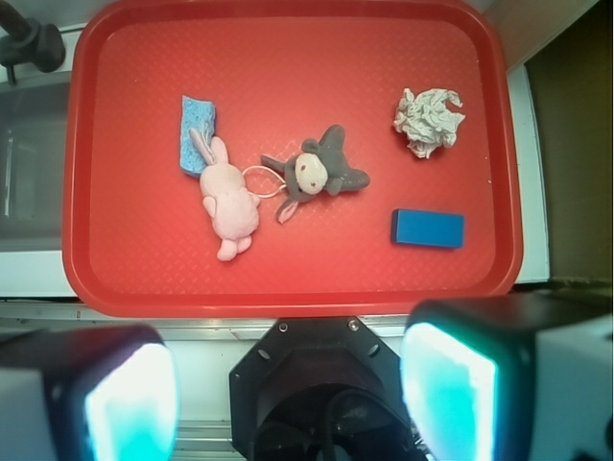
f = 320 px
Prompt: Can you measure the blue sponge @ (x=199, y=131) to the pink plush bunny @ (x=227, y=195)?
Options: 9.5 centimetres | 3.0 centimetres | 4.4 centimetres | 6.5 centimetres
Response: 6.5 centimetres

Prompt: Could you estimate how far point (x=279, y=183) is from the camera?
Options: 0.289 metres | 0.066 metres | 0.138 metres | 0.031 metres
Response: 0.289 metres

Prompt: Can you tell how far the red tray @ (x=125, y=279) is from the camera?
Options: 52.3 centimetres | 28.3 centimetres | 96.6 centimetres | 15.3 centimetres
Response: 28.3 centimetres

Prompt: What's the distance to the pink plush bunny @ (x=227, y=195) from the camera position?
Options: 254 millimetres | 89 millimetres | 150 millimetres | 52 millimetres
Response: 254 millimetres

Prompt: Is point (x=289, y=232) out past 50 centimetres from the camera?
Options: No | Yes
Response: No

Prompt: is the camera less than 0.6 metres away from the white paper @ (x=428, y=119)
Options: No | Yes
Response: Yes

